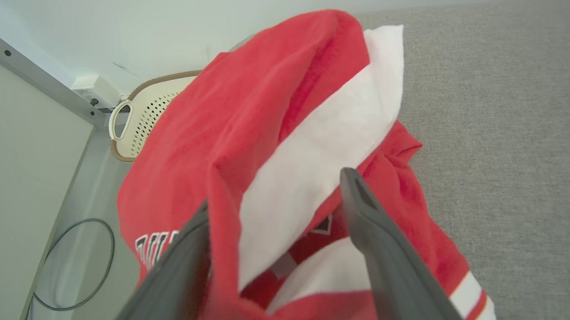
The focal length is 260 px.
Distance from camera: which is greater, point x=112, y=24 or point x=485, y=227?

Point x=112, y=24

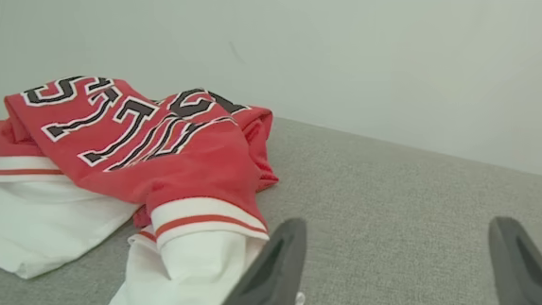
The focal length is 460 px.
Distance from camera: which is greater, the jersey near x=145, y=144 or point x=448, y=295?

The jersey near x=145, y=144

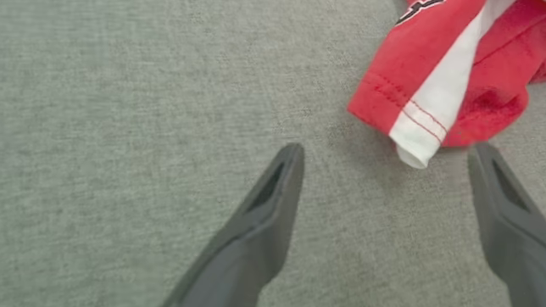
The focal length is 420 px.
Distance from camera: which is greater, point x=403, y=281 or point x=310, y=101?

Point x=310, y=101

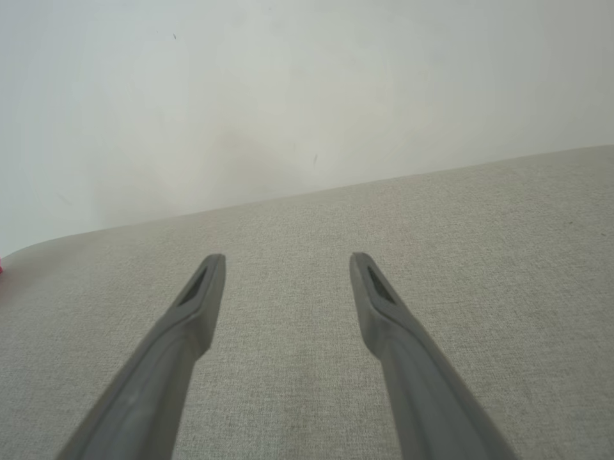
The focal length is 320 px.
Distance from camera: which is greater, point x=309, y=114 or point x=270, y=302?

Point x=309, y=114

